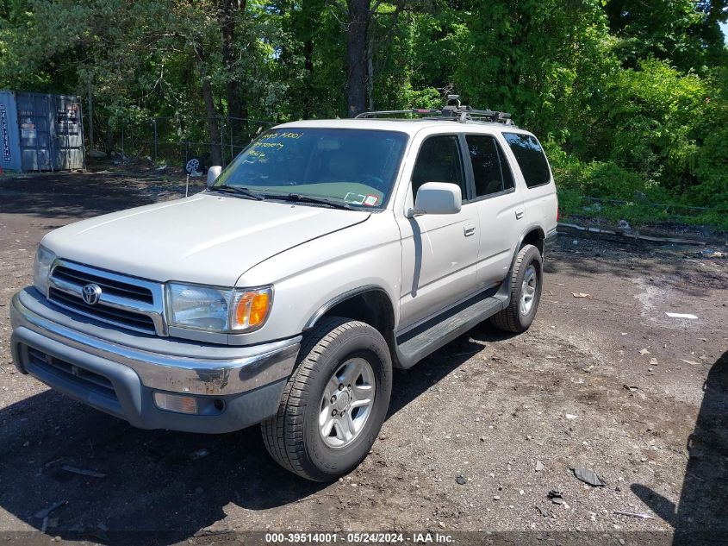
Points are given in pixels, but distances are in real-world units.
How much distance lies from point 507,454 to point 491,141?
2.92 m

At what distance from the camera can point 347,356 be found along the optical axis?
3.56m

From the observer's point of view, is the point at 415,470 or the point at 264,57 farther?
the point at 264,57

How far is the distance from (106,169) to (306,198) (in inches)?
758

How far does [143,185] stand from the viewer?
57.5 ft

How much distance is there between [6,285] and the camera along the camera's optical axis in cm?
723

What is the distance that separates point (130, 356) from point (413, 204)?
2.11 meters

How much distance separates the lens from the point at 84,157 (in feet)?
69.6

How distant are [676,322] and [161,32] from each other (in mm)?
13399

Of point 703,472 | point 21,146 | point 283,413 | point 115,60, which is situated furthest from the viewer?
point 21,146

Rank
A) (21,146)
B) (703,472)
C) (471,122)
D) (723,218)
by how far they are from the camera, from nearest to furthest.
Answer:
(703,472) → (471,122) → (723,218) → (21,146)

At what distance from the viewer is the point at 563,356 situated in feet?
19.0

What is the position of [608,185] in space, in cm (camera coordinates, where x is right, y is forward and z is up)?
(548, 1408, 197)

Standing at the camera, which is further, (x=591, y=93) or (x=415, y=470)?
(x=591, y=93)

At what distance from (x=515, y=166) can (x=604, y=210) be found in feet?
25.5

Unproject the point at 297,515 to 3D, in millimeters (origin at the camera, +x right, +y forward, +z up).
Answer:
(-356, 3371, -1298)

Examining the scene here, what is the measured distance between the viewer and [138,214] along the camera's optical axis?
4125 millimetres

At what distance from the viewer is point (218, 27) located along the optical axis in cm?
1547

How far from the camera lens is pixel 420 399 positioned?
4.81 metres

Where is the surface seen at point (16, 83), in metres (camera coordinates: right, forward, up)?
(-11.79, 21.34, 6.43)

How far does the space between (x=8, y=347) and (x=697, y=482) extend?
17.5 feet

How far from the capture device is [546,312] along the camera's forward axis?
7152 millimetres

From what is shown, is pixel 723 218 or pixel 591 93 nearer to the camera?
pixel 723 218
